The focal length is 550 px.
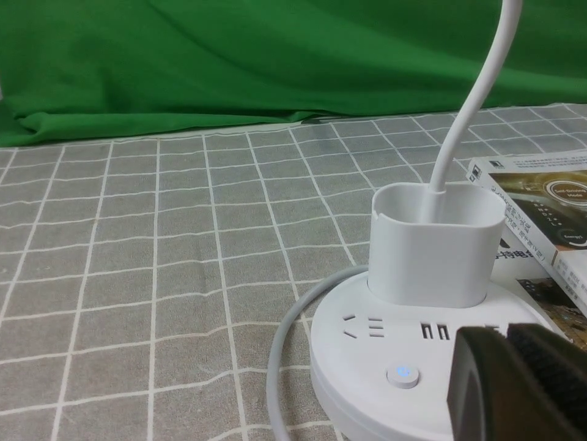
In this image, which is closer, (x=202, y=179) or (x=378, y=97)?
(x=202, y=179)

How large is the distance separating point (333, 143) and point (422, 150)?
91 millimetres

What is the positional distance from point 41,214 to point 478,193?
34.6 cm

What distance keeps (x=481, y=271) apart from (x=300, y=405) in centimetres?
12.1

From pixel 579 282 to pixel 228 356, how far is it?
20.9cm

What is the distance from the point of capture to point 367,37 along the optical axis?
23.77 inches

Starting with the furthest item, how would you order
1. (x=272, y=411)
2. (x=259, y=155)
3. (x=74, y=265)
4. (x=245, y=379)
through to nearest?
(x=259, y=155) → (x=74, y=265) → (x=245, y=379) → (x=272, y=411)

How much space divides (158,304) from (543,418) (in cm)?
30.3

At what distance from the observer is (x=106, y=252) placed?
413 millimetres

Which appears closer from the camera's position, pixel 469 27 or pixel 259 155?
pixel 259 155

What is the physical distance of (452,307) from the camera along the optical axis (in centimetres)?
31.2

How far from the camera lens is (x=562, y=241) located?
13.81 inches

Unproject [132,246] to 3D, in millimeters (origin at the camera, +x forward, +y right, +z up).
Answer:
(419, -122, -20)

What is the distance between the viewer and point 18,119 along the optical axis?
605 millimetres

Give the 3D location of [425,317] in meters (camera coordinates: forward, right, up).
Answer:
(0.304, 0.073, -0.054)

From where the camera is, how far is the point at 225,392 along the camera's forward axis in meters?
0.296

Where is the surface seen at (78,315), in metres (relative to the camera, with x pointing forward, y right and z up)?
(0.353, -0.137, -0.061)

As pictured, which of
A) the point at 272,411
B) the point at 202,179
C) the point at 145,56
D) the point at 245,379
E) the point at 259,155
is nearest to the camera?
the point at 272,411

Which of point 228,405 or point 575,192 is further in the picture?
point 575,192

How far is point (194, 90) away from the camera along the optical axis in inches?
24.26

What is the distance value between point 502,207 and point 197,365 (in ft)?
0.626

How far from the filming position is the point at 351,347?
285 millimetres

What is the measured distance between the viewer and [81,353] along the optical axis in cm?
32.4
